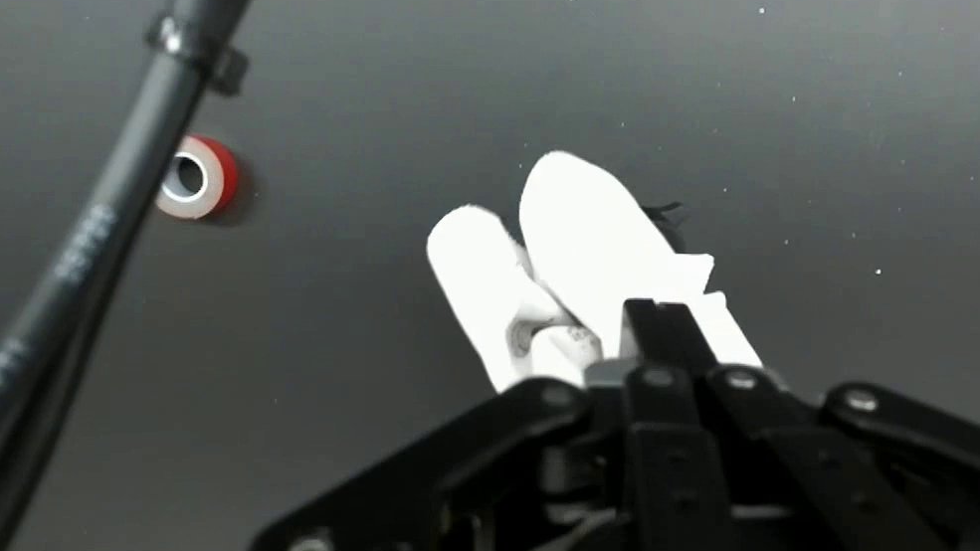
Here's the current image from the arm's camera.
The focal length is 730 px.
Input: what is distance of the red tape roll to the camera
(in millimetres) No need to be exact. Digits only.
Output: 466
